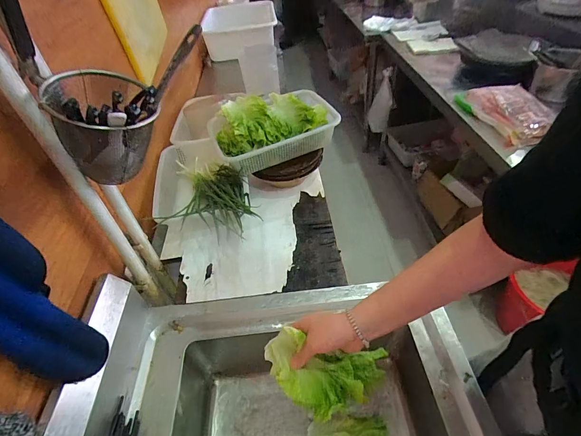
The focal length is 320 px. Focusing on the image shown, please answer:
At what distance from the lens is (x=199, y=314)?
1.995 ft

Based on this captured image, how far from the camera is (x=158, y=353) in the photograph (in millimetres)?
568

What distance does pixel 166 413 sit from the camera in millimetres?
502

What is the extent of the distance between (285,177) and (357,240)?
106.2cm

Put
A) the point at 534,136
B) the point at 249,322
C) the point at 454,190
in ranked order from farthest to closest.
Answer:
the point at 454,190
the point at 534,136
the point at 249,322

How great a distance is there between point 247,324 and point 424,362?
309 mm

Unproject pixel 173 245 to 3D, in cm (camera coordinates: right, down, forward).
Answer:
(-26.5, 6.3, 72.4)

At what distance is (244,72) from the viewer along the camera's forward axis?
100.7 centimetres

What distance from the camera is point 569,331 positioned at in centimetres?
36.2

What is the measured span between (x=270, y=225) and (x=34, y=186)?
42.6 cm

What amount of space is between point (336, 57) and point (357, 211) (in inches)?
54.78

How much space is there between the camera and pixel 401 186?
1699 mm

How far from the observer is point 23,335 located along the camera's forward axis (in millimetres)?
362

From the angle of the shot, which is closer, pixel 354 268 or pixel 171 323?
pixel 171 323

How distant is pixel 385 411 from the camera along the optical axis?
631 millimetres

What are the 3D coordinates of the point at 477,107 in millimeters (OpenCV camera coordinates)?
(555, -328, 947)

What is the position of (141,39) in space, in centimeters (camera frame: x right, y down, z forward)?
(-39.0, -46.8, 83.7)

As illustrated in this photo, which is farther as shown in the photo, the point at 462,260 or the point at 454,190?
the point at 454,190

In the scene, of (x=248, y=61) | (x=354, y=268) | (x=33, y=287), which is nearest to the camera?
(x=33, y=287)

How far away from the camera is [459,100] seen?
0.981 metres

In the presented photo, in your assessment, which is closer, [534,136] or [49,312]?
[49,312]

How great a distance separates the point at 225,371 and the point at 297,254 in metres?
0.318

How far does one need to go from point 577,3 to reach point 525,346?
123.5 cm
